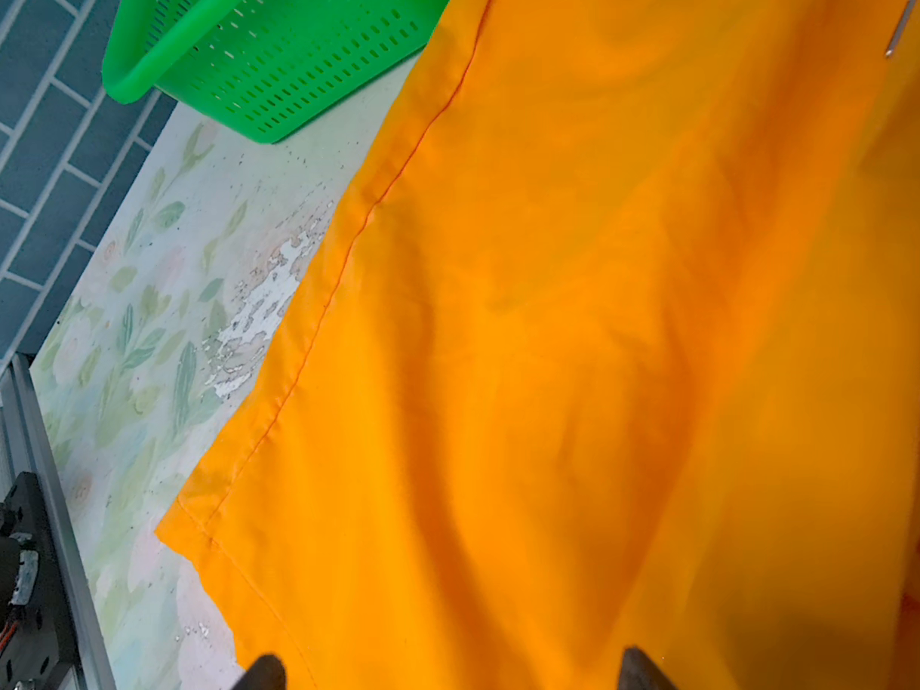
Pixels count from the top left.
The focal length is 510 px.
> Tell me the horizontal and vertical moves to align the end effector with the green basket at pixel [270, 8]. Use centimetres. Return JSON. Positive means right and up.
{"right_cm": -8.4, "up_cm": 13.1}
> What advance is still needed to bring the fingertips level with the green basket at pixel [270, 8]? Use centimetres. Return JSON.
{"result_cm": 26.0}
